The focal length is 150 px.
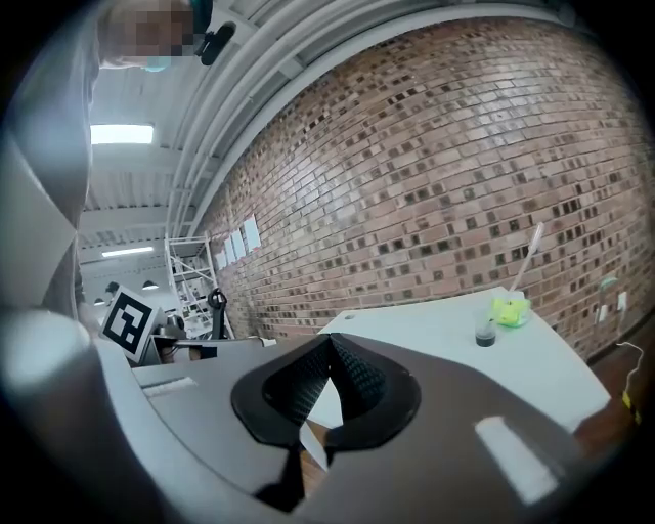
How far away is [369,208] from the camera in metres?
0.72

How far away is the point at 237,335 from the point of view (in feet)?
6.05

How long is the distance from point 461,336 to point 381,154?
0.80 m

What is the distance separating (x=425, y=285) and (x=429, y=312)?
0.480 ft

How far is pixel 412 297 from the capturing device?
0.66 m

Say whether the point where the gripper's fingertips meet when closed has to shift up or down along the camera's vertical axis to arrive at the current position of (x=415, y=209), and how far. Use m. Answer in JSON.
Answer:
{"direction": "up", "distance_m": 0.267}

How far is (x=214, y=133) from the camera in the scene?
41.29 inches

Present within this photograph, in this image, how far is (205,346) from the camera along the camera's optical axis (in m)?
0.12

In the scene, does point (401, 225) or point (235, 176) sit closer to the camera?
point (401, 225)

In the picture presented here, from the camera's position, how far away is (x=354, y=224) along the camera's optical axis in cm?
77.9

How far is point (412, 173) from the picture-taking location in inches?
23.36

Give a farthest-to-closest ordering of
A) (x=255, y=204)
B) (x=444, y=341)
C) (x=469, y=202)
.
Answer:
(x=255, y=204) > (x=469, y=202) > (x=444, y=341)

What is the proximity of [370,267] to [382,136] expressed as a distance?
66.7 cm

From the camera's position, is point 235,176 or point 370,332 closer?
point 370,332

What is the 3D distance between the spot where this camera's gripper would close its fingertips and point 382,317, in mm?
609

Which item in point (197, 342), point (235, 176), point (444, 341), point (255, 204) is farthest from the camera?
point (235, 176)

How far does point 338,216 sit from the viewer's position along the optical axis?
822 mm

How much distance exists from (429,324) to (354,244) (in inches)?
19.77

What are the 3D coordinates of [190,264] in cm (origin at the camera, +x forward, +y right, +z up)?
(217.2, -243.0, -11.8)

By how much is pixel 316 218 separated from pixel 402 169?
1.732ft

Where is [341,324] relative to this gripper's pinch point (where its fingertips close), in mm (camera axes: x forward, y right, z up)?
(577, 61, -259)

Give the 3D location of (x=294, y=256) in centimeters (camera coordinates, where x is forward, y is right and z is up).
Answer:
(103.4, -24.1, 1.0)

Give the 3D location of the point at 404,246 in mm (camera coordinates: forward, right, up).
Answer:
(660, 341, 53)

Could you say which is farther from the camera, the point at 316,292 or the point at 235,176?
the point at 235,176

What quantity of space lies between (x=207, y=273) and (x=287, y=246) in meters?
1.90

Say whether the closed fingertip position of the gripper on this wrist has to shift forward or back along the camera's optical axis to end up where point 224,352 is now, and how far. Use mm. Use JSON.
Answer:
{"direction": "forward", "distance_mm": 21}

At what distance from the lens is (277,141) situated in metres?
1.01
